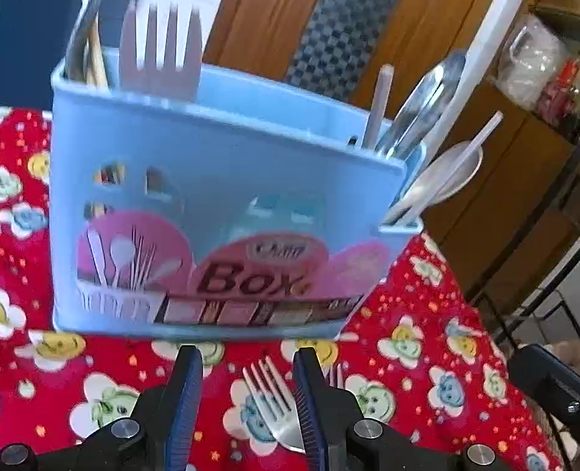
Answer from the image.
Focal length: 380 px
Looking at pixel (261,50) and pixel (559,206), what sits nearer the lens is pixel (559,206).
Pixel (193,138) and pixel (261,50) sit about 1244 mm from each other.
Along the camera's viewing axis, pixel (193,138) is 122 mm out.
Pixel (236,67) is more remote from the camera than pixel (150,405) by 1150 mm.
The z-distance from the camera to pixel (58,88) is 99 mm.
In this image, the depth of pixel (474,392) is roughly 253 mm.
